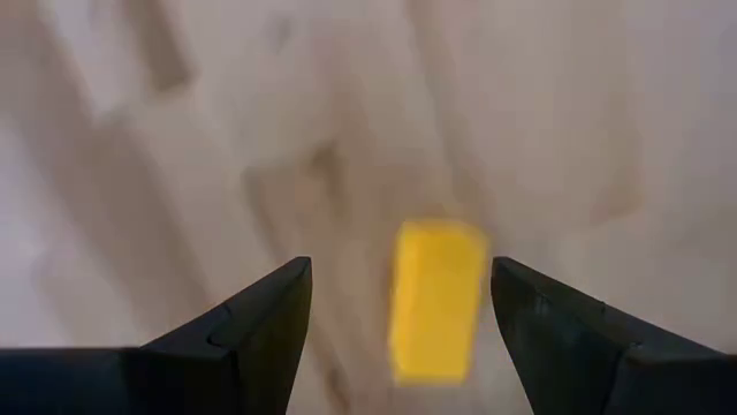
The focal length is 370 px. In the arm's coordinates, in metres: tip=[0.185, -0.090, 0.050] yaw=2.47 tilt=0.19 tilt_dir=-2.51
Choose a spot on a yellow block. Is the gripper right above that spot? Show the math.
Yellow block: at (435, 299)
Where the gripper would land: (386, 228)
Error right in the picture ≈ 0.016 m
Error up in the picture ≈ -0.020 m
Picture right, in the arm's axes = (cos(yaw), sin(yaw)) = (cos(2.47), sin(2.47)) = (-0.783, 0.622)
Picture up, in the arm's axes = (-sin(yaw), cos(yaw)) = (-0.622, -0.783)
Move = error right · picture right + error up · picture up = 0.016 · (-0.783, 0.622) + (-0.020) · (-0.622, -0.783) = (0.000, 0.026) m
New position = tip + move = (0.185, -0.090) + (0.000, 0.026) = (0.185, -0.064) m
Length of the move = √(0.000² + 0.026²) = 0.026 m
Lined up (within 0.02 m)? 0.026 ≥ 0.02, so no
